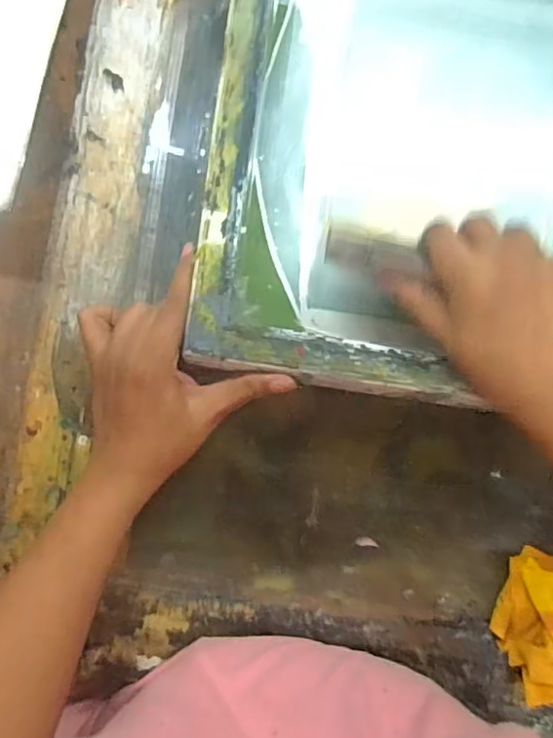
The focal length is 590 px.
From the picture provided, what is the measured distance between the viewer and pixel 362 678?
35.4 centimetres

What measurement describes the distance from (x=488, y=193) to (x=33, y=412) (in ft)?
1.268

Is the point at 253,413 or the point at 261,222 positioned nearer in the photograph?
the point at 261,222

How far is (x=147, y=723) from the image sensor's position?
30.4 centimetres

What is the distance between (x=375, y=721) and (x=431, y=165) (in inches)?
15.38

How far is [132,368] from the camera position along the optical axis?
0.380 meters

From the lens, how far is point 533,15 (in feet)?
1.602

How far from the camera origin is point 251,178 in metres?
0.456

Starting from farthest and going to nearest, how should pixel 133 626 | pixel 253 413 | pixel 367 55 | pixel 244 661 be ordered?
pixel 253 413 > pixel 367 55 > pixel 133 626 > pixel 244 661

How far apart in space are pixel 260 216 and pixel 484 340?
0.193 meters

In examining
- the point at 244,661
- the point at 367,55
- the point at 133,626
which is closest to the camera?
the point at 244,661

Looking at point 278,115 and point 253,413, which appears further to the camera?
point 253,413

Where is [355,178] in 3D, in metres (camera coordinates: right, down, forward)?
(0.061, -0.143, 0.464)

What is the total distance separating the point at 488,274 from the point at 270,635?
0.977 ft

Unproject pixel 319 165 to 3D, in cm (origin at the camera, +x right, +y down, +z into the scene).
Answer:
(3.4, -15.2, 46.4)

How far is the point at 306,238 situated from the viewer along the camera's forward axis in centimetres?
45.3

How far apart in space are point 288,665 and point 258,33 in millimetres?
434

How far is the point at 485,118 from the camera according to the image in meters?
0.482

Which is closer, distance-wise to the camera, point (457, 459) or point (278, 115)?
point (278, 115)

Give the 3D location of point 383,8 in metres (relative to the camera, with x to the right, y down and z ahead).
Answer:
(0.085, -0.277, 0.483)

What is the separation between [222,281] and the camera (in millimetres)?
400

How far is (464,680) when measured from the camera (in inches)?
17.05

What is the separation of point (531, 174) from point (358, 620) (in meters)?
0.372
